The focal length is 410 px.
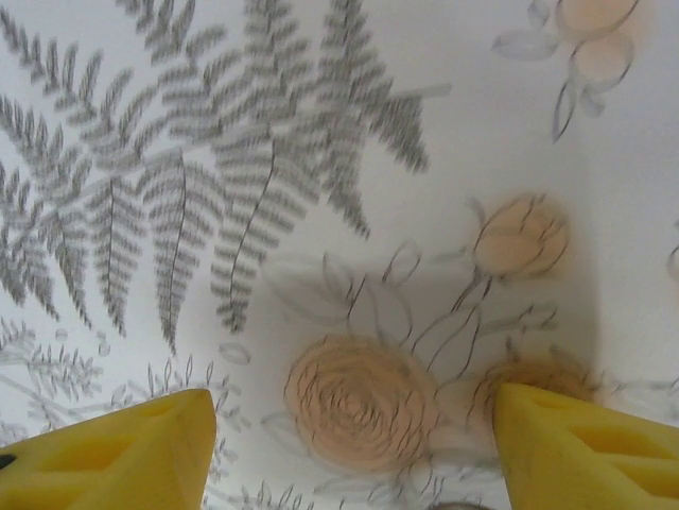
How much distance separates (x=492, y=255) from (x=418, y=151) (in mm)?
27

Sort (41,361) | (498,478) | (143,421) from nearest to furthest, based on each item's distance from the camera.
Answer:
(143,421)
(498,478)
(41,361)

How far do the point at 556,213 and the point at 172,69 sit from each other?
0.093 m

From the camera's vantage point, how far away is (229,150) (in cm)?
10.0

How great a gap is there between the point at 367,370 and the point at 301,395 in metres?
0.021

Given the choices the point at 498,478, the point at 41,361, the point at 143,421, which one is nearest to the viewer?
the point at 143,421

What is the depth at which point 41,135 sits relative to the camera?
0.115 m

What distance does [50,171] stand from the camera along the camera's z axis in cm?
11.7

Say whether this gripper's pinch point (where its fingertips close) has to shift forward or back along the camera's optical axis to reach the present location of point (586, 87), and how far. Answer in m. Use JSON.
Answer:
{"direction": "back", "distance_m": 0.017}

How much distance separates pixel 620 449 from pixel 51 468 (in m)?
0.094

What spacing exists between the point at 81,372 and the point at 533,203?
0.462 ft

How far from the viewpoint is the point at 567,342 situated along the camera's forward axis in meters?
0.088

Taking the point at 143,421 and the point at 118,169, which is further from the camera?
the point at 118,169

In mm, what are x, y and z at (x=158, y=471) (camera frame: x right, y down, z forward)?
(-32, 37, 70)

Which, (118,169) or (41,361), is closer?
(118,169)

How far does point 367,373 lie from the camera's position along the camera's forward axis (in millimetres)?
103

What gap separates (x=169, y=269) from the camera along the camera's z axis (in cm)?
11.3

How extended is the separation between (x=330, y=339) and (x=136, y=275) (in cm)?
5.9

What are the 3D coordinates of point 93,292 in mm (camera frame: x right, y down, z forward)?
(-75, 11, 123)

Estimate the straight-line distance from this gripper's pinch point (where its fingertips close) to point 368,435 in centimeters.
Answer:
1.8

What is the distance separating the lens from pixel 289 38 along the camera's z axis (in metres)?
0.090

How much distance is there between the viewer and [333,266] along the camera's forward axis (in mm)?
99

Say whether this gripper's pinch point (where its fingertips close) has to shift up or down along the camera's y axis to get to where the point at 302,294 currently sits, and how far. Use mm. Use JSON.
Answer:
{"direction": "up", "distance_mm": 25}

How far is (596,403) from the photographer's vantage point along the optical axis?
89 millimetres

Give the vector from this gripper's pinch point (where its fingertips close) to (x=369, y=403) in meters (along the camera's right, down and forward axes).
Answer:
(0.005, 0.003, 0.011)

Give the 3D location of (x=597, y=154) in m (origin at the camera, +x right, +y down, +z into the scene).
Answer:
(0.049, -0.019, 0.078)
